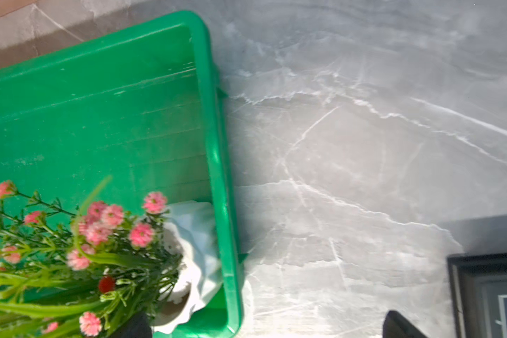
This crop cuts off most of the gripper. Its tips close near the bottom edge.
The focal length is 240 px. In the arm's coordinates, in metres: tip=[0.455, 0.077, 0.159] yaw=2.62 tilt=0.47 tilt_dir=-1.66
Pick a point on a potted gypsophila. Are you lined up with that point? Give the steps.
Potted gypsophila: at (67, 284)
Where the gripper would land: (298, 238)
Error right in the image ≈ -0.109 m
Error up in the image ≈ 0.002 m
Image right, in the arm's axes = (cos(yaw), sin(yaw)) = (cos(2.62), sin(2.62)) = (-0.867, 0.498)
Image up, in the arm's axes = (-sin(yaw), cos(yaw)) = (-0.498, -0.867)
Move = error right · image right + error up · image up = -0.109 · (-0.867, 0.498) + 0.002 · (-0.498, -0.867) = (0.094, -0.056) m
New position = tip + move = (0.455, 0.077) + (0.094, -0.056) = (0.549, 0.021) m
Length of the move = √(0.094² + (-0.056)²) = 0.109 m
Lined up (within 0.02 m)? 0.109 ≥ 0.02, so no
